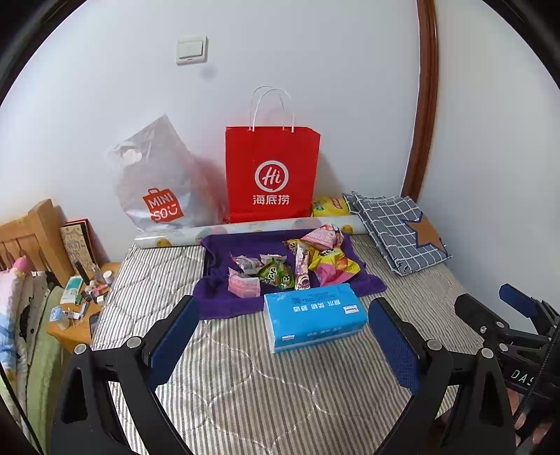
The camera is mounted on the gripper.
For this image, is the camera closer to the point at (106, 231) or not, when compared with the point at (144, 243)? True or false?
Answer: False.
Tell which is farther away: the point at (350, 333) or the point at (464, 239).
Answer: The point at (464, 239).
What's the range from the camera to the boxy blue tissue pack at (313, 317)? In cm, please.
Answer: 30.6 cm.
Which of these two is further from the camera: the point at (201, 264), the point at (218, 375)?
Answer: The point at (201, 264).
